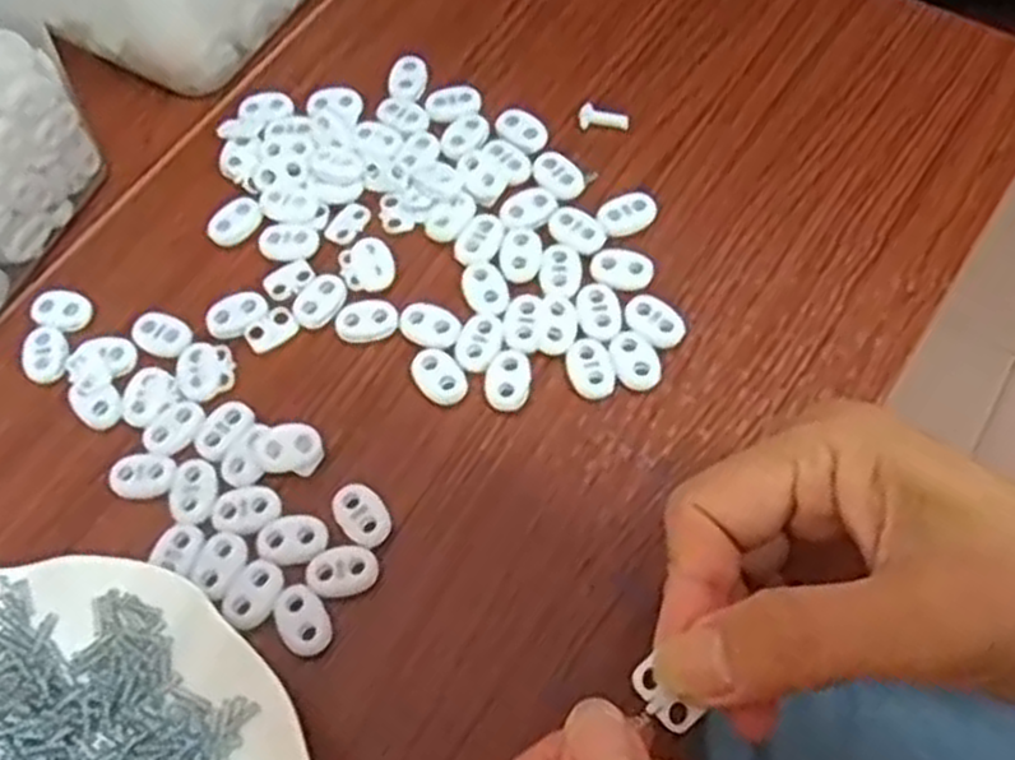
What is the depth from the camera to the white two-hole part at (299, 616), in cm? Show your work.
Edges: (286, 588), (318, 655)
True span parallel to the image plane ≈ 2.3 cm
Span in the image = sqrt((318 - 286)^2 + (655 - 588)^2) = 74 px
Focal length ≈ 1000 px
Distance from the camera = focal length * true span / span in the image = 1000 * 2.3 / 74 = 31.1 cm
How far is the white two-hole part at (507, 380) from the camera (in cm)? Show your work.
Edges: (508, 349), (508, 412)
True span parallel to the image plane ≈ 2.2 cm
Span in the image = 412 - 349 = 63 px
Distance from the camera = focal length * true span / span in the image = 1000 * 2.2 / 63 = 34.9 cm
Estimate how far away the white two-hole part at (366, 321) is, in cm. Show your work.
Edges: (334, 321), (398, 321)
True span parallel to the image plane ≈ 2.3 cm
Span in the image = 398 - 334 = 64 px
Distance from the camera = focal length * true span / span in the image = 1000 * 2.3 / 64 = 35.9 cm
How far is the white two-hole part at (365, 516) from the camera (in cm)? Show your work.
Edges: (342, 487), (382, 544)
True span parallel to the image plane ≈ 2.3 cm
Span in the image = sqrt((382 - 342)^2 + (544 - 487)^2) = 70 px
Distance from the camera = focal length * true span / span in the image = 1000 * 2.3 / 70 = 32.9 cm
